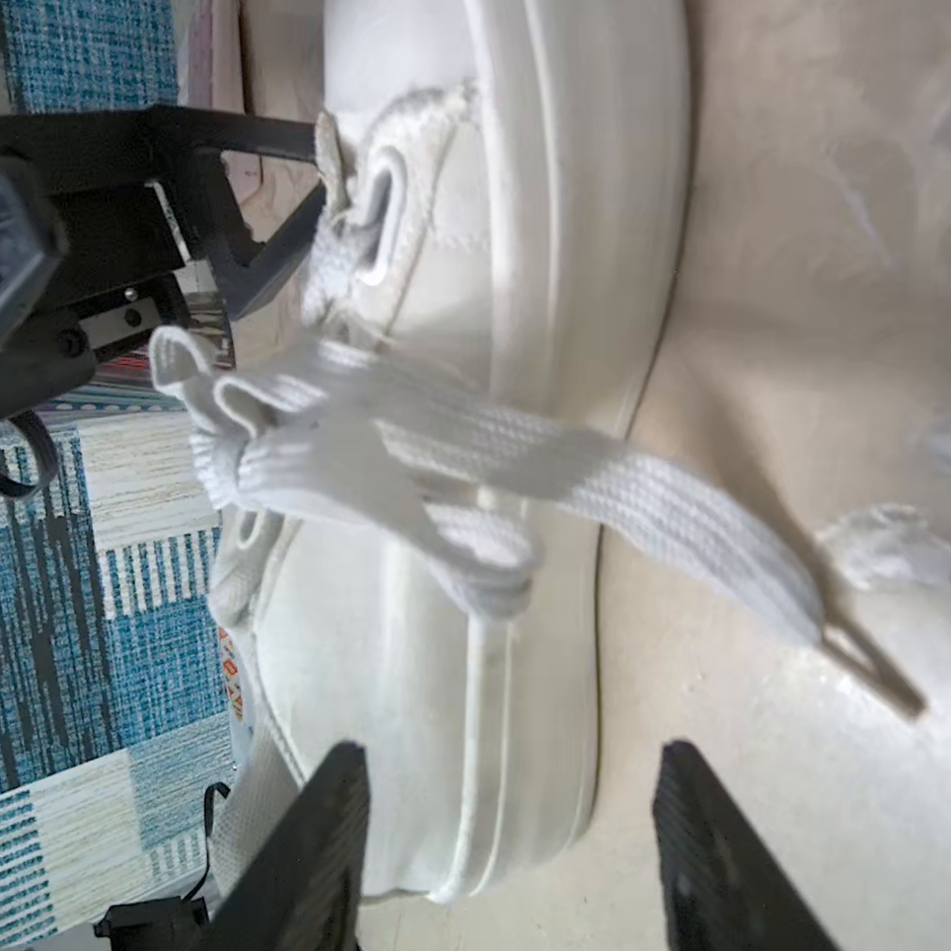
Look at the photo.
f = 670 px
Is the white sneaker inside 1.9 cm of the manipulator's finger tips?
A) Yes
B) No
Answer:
B
